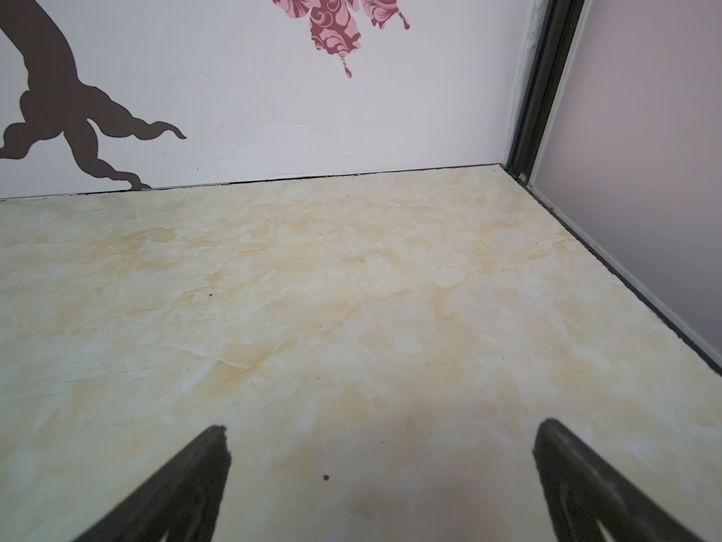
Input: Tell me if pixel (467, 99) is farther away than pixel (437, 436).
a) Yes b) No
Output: a
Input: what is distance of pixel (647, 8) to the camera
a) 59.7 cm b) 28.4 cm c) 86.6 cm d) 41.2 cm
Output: b
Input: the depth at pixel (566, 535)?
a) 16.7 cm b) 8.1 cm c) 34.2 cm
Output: b
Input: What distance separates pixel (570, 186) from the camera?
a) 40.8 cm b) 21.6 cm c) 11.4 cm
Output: a
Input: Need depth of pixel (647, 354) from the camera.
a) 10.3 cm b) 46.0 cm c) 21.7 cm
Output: c
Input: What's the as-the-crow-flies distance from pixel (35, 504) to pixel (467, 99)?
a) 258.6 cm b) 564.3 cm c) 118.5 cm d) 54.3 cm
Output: d
